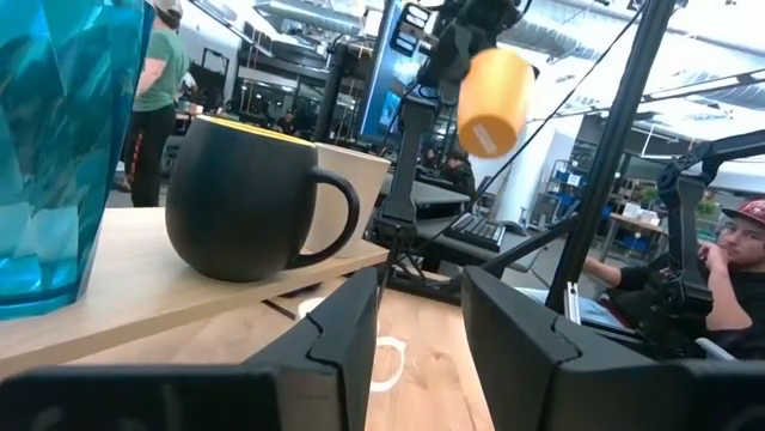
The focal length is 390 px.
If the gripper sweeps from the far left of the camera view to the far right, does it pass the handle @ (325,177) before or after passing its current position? Before.
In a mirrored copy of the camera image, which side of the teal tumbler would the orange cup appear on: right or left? Left.
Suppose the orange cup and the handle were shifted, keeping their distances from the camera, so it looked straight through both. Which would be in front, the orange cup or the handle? The handle.
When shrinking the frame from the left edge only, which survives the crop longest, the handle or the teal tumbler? The handle.
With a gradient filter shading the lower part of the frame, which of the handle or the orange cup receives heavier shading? The handle.
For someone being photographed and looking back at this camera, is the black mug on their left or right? Right.
